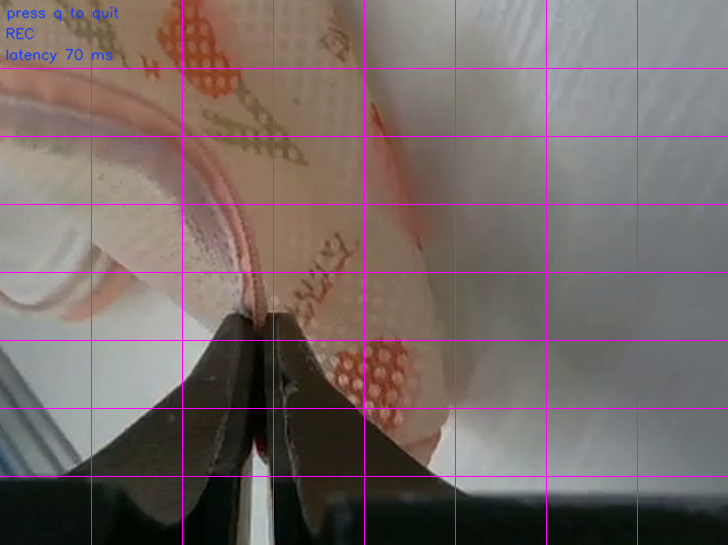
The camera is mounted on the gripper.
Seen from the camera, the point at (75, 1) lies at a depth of 17.1 cm.
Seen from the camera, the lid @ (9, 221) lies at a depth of 27.9 cm.
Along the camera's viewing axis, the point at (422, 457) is 16.6 cm out.
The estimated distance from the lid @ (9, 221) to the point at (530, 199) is 20.9 cm.
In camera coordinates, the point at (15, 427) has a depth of 37.2 cm.
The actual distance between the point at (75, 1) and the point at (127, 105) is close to 4.2 cm.
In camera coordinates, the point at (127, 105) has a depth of 14.8 cm.
